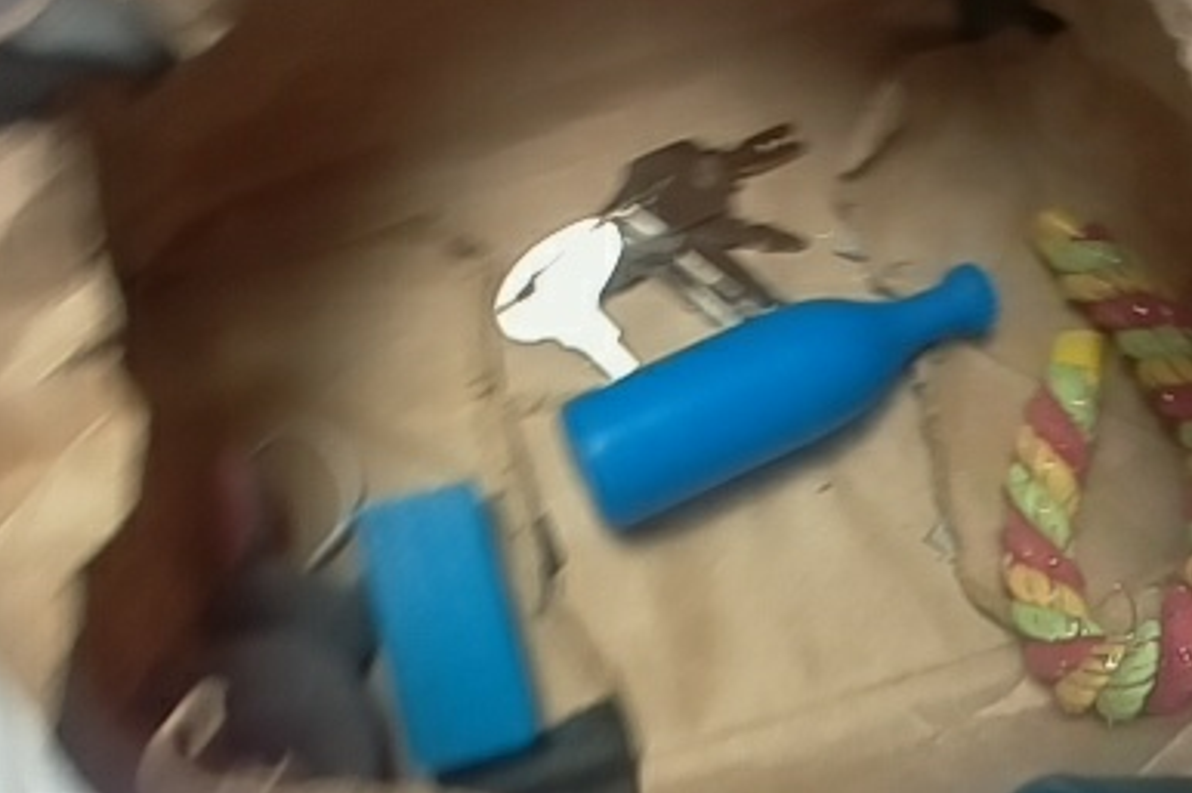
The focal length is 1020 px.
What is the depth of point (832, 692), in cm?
24.3
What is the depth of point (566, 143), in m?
0.27
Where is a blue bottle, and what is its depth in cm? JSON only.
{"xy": [773, 384], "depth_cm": 23.3}
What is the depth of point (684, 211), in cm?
26.3
